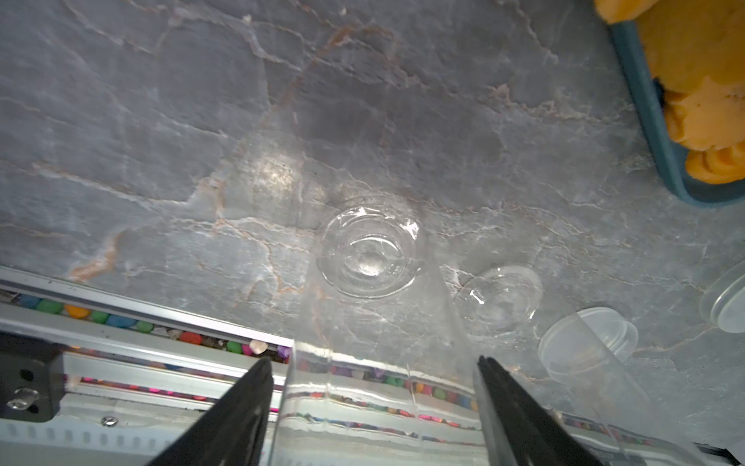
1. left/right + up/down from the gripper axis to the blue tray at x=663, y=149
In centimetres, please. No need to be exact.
To line the gripper up with the blue tray at x=663, y=149 in its own frame, it should move 13 cm to the right and 6 cm up.
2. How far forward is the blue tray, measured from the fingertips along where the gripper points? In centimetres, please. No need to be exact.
In the pointing direction, the distance still to close between the jaws and the blue tray is 5 cm.
